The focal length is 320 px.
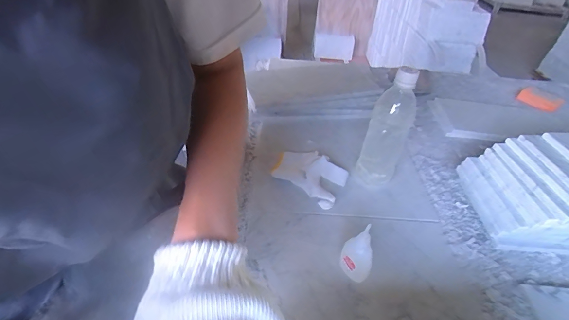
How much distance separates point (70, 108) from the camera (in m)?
0.16

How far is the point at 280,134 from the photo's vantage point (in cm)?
66.8

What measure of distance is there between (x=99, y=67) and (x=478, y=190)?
0.55 m

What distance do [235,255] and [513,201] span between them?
0.44m

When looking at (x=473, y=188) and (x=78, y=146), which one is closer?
(x=78, y=146)

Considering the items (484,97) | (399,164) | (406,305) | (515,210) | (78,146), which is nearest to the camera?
(78,146)

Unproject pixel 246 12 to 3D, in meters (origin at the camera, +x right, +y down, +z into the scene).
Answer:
(-0.036, -0.138, 0.296)

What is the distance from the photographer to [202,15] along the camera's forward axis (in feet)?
0.88

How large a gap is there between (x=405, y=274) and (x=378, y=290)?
0.05m

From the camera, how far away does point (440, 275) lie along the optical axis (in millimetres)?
445

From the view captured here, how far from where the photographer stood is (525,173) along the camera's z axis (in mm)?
461

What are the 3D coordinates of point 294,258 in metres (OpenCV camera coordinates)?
(0.015, 0.137, 0.441)

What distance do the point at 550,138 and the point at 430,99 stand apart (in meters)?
0.38

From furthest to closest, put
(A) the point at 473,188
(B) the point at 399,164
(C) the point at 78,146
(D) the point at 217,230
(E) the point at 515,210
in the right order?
(B) the point at 399,164 → (A) the point at 473,188 → (E) the point at 515,210 → (D) the point at 217,230 → (C) the point at 78,146

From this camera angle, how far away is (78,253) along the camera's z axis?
0.21 metres

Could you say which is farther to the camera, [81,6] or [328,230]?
[328,230]

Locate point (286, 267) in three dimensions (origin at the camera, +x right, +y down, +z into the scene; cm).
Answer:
(0.2, 14.6, 43.0)

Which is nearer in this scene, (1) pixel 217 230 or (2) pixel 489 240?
(1) pixel 217 230

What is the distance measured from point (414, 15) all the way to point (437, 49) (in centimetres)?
32.3

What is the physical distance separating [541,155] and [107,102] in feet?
1.81

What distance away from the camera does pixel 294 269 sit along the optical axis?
16.89 inches

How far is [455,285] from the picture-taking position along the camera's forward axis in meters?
0.44

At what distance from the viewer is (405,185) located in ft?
1.87
